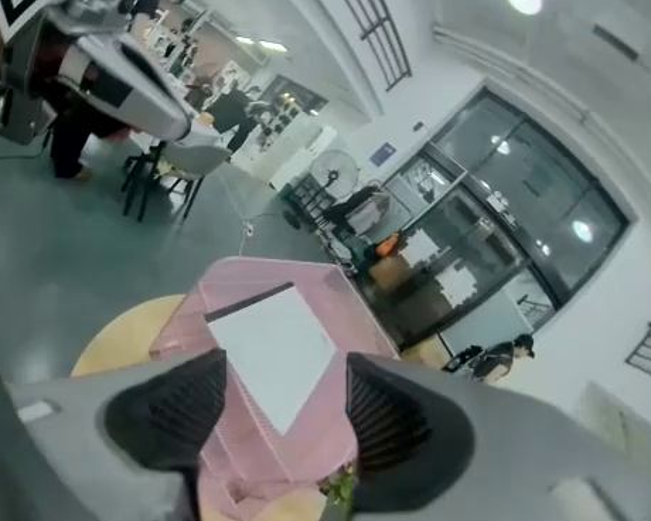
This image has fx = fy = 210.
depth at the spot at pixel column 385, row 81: 3.15 m.
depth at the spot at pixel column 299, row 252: 2.97 m.
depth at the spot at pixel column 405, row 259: 3.49 m.
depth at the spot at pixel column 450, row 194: 3.21 m.
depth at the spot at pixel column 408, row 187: 3.53 m.
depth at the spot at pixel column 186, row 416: 0.07 m.
